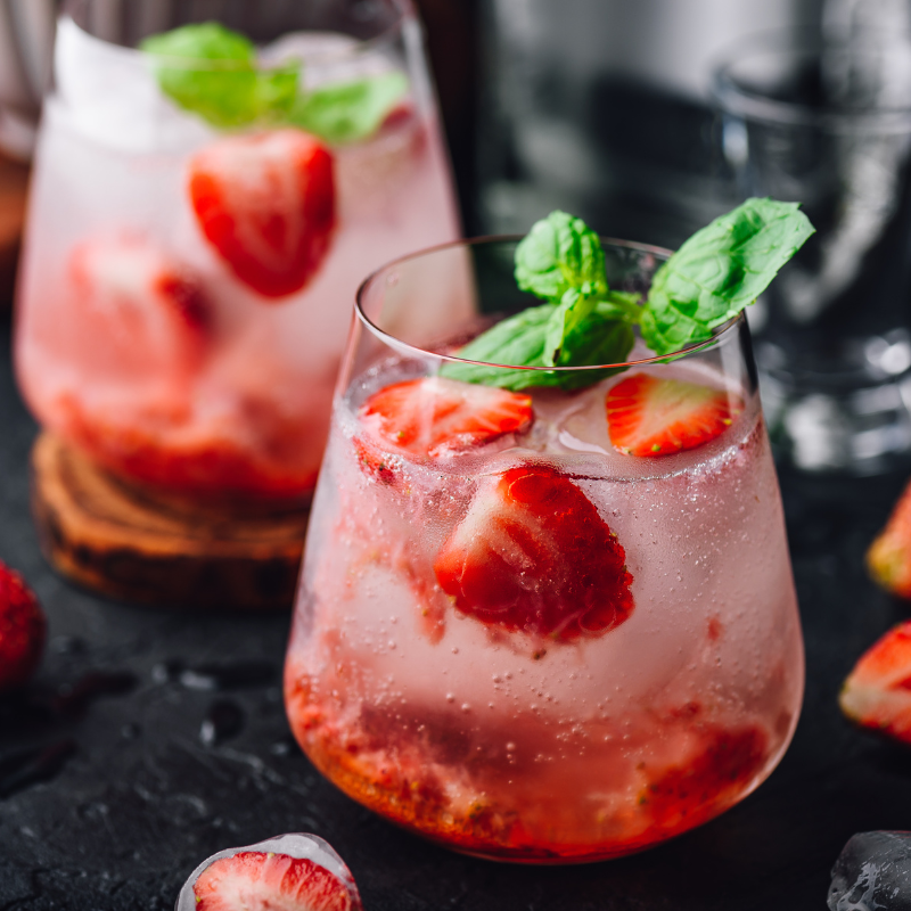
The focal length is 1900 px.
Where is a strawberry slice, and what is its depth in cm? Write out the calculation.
Pixel: (536, 558)
Edges: (461, 522), (632, 608)
Span in the image = sqrt((632 - 461)**2 + (608 - 522)**2) = 191 px
Real span ~ 3.2 cm
Distance from the camera = focal length * real span / span in the image = 1900 * 3.2 / 191 = 31.8 cm
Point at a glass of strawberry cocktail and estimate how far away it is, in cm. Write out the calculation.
Pixel: (541, 573)
Edges: (486, 245), (587, 860)
Span in the image = sqrt((587 - 486)**2 + (860 - 245)**2) = 623 px
Real span ~ 10.7 cm
Distance from the camera = focal length * real span / span in the image = 1900 * 10.7 / 623 = 32.6 cm
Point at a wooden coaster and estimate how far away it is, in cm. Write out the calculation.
Pixel: (159, 540)
Edges: (32, 501), (296, 581)
Span in the image = sqrt((296 - 32)**2 + (581 - 501)**2) = 276 px
Real span ~ 6.4 cm
Distance from the camera = focal length * real span / span in the image = 1900 * 6.4 / 276 = 44.1 cm
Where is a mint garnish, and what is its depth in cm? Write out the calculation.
Pixel: (615, 312)
Edges: (441, 370), (813, 230)
Span in the image = sqrt((813 - 441)**2 + (370 - 230)**2) = 397 px
Real span ~ 7.0 cm
Distance from the camera = focal length * real span / span in the image = 1900 * 7.0 / 397 = 33.5 cm
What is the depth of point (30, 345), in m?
0.45
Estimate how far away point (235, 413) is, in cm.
42.7
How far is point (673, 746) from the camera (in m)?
0.33
